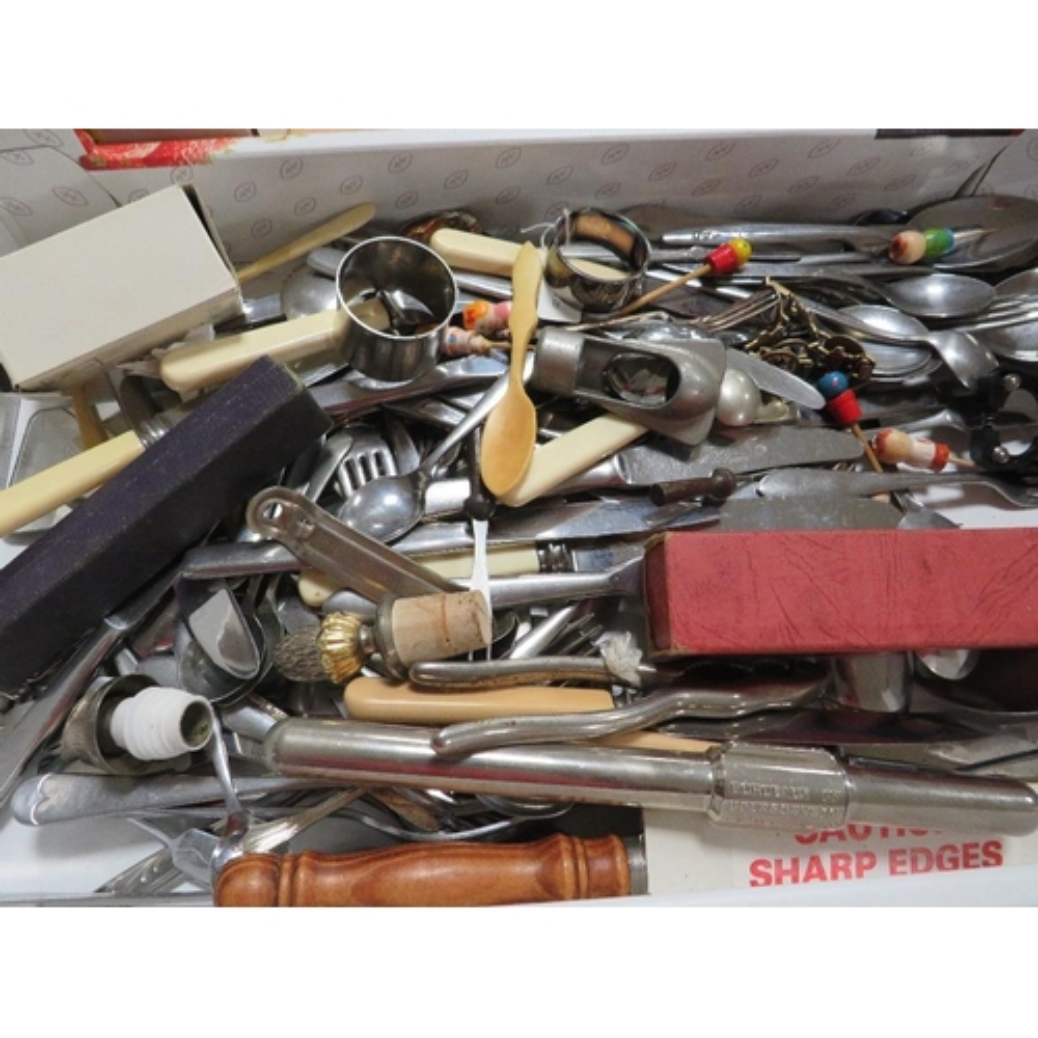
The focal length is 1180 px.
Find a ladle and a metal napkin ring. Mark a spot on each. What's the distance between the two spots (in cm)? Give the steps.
Ladle: at (515, 399), depth ≈ 43.1 cm
Metal napkin ring: at (596, 275), depth ≈ 44.5 cm
Difference across the image ≈ 5.8 cm
Depth difference = 44.5 - 43.1 = 1.4 cm
Distance = sqrt(difference across the image^2 + depth difference^2) = sqrt(5.8^2 + 1.4^2) = 6.0 cm
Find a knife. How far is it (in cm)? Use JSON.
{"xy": [719, 457], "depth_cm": 44.5}
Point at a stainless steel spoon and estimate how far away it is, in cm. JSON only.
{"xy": [924, 293], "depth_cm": 48.9}
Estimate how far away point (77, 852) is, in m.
0.445
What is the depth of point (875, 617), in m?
0.392
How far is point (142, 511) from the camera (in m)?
0.401
